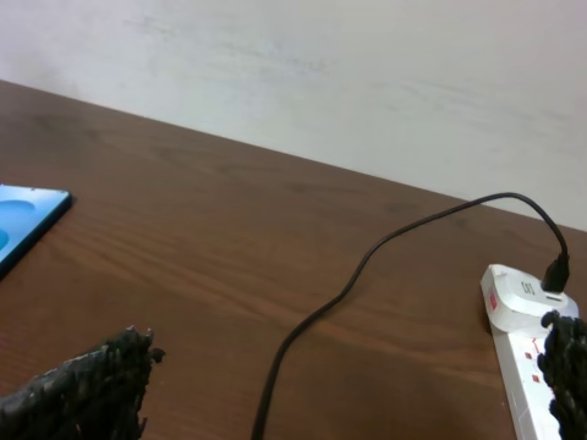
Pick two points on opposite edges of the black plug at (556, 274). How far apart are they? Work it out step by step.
Real size ≈ 3.5 cm
Edge pixels: (551, 291), (563, 253)
Size in pixels = √((563 - 551)² + (291 - 253)²) = 40 px
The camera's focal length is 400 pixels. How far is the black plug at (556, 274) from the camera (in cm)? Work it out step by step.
Distance = focal length × real size / size in pixels = 400 × 3.5 / 40 = 35.0 cm
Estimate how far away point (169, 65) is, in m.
0.61
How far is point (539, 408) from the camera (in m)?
0.27
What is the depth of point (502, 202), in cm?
59.7
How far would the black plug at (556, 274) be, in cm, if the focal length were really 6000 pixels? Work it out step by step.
Distance = focal length × real size / size in pixels = 6000 × 3.5 / 40 = 525.0 cm
